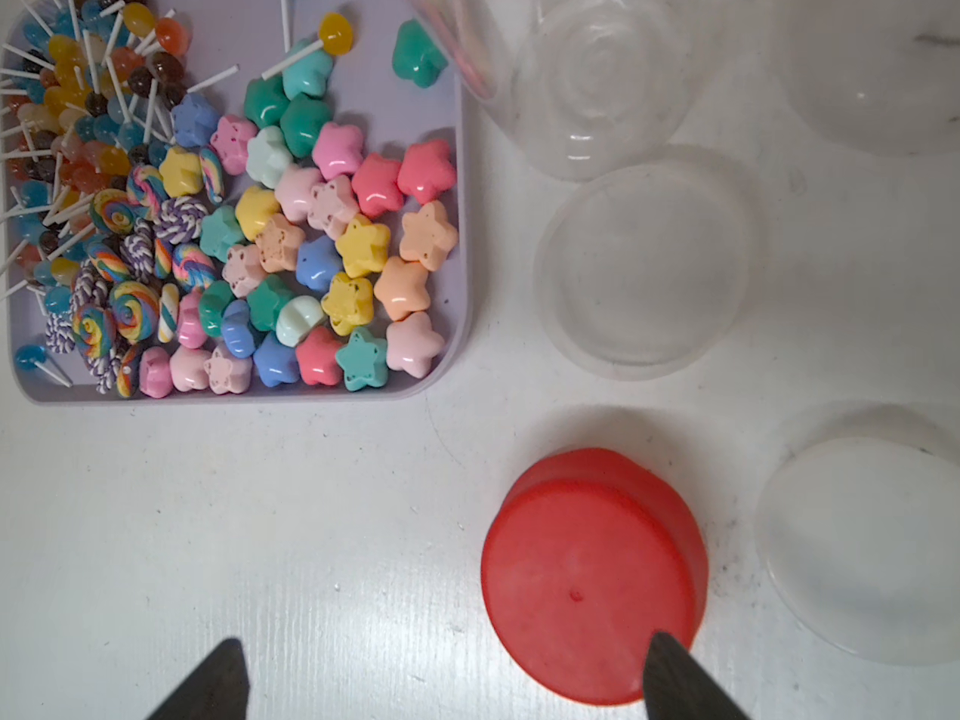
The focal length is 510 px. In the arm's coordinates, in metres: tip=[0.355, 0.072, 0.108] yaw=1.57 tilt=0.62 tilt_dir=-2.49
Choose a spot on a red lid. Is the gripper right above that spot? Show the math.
Red lid: at (594, 557)
Where the gripper would land: (526, 557)
Offset right in the image ≈ 0.020 m
Offset up in the image ≈ 0.002 m
Image right, in the arm's axes = (cos(yaw), sin(yaw)) = (cos(1.57), sin(1.57)) = (0.001, 1.000)
Image up, in the arm's axes = (-sin(yaw), cos(yaw)) = (-1.000, 0.001)
Move = offset right * image right + offset up * image up = 0.020 * (0.001, 1.000) + 0.002 * (-1.000, 0.001) = (-0.002, 0.020) m
Target = tip + move = (0.355, 0.072) + (-0.002, 0.020) = (0.353, 0.092) m
Length of the move = sqrt((-0.002)^2 + 0.020^2) = 0.02010 m
Lined up (within 0.02 m)? 0.02010 >= 0.02, so no
